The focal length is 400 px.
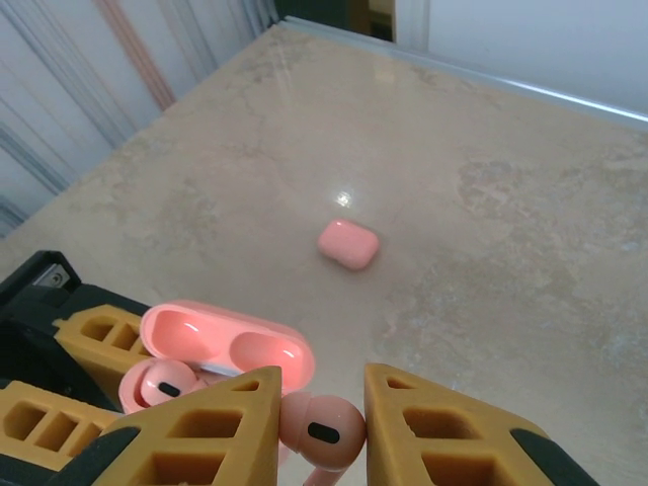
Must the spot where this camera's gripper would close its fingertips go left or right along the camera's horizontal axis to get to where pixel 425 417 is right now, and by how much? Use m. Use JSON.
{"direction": "right", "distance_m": 0.018}

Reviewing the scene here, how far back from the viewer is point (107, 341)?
0.147m

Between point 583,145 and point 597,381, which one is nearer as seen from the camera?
point 597,381

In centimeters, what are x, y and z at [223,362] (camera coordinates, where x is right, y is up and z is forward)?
(-3.3, -4.1, 13.3)

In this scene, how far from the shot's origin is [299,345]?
13.1 cm

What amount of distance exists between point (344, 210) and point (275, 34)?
0.424m

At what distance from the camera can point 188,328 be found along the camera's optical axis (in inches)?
5.36

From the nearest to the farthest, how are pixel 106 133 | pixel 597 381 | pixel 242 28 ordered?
pixel 597 381, pixel 106 133, pixel 242 28

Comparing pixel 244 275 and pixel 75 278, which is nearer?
pixel 75 278

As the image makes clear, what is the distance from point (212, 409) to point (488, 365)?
1.048 ft

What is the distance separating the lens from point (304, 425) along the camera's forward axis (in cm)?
8.7

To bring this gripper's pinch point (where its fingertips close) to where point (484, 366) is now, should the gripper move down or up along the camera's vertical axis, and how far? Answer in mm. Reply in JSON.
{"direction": "down", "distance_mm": 73}

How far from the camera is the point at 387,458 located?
0.198 feet

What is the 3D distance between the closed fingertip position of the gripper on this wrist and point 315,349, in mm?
287

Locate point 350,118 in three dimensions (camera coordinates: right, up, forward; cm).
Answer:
(4.0, 16.5, 54.0)

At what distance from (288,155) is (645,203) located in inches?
15.55

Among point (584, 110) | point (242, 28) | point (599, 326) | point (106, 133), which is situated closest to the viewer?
point (599, 326)

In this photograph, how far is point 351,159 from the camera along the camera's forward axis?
0.498m

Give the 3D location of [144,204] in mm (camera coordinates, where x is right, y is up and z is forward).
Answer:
(-234, 48, 524)

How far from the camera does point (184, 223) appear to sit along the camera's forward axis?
491 millimetres

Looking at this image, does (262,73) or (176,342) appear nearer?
(176,342)

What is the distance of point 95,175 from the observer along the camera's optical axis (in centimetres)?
57.6

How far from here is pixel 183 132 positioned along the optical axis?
0.593 metres

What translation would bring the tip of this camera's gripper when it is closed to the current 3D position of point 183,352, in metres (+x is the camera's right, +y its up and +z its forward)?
(-0.048, -0.004, 0.042)

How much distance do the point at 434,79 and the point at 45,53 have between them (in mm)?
535

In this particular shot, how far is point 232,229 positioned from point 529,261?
12.58 inches

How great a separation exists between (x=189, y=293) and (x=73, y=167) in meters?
0.363
